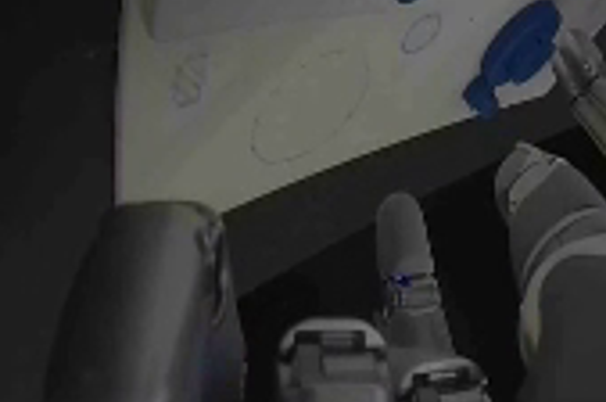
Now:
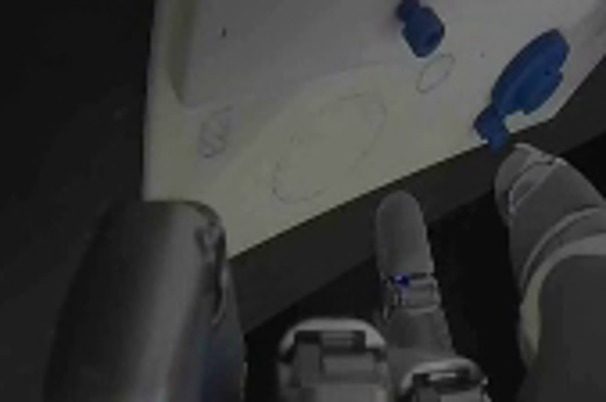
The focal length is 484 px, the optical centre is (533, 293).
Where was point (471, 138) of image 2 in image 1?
[460, 108]
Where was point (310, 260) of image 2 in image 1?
[293, 228]
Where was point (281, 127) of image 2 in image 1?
[260, 79]
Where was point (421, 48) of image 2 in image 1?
out of view
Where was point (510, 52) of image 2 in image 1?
[501, 19]
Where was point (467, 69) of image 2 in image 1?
[456, 33]
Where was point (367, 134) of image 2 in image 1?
[351, 94]
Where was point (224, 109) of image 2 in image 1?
[200, 55]
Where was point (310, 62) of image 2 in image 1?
[288, 5]
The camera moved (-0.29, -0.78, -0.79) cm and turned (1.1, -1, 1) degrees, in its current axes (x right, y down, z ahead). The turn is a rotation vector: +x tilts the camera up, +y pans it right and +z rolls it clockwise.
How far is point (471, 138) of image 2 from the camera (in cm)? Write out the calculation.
Same point in image 1: (460, 108)
Lens distortion: too large to triangulate
Depth by eye ~ 35.4 cm
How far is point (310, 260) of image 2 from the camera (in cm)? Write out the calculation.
Same point in image 1: (293, 228)
Lens distortion: too large to triangulate
Depth by eye ~ 30.9 cm
